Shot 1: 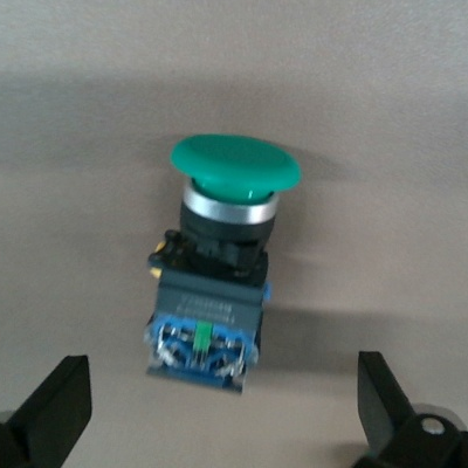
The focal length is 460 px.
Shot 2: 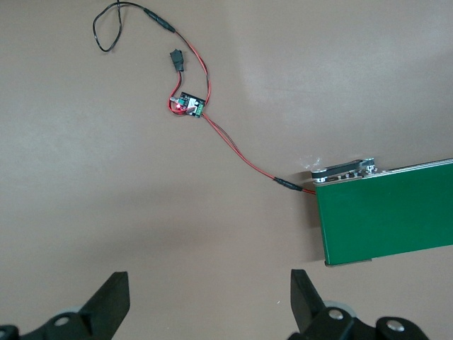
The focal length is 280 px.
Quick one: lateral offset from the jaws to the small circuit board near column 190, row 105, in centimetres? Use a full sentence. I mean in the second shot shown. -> The sideways correction needed to align the end effector with the small circuit board near column 190, row 105 is 6.4 cm left.
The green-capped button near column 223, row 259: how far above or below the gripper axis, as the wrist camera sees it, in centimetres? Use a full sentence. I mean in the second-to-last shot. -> To bring the jaws onto the green-capped button near column 223, row 259 vertically in the wrist view, the gripper should travel 4.5 cm up.
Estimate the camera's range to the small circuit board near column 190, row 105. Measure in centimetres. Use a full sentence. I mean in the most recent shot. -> The picture puts the small circuit board near column 190, row 105 at a depth of 52.1 cm.
